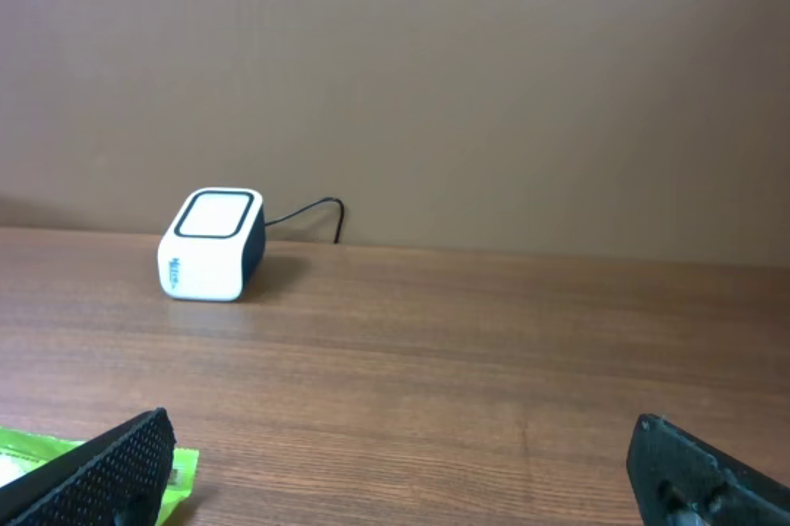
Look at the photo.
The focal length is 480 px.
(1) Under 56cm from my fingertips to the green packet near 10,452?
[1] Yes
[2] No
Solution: 1
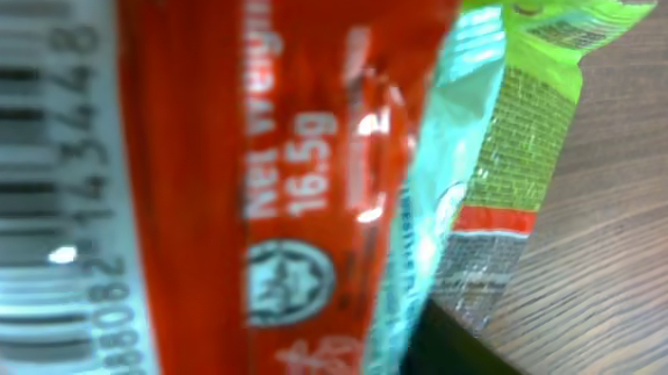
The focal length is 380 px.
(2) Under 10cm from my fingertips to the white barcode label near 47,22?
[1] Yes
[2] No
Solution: 1
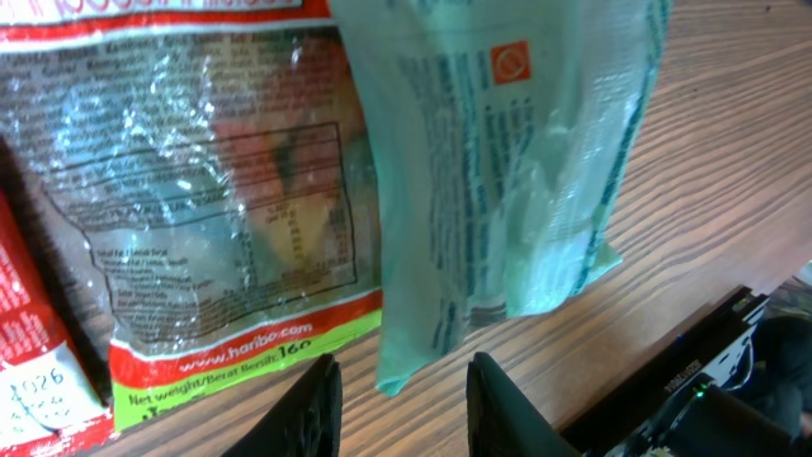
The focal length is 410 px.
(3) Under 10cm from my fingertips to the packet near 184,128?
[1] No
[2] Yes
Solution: 2
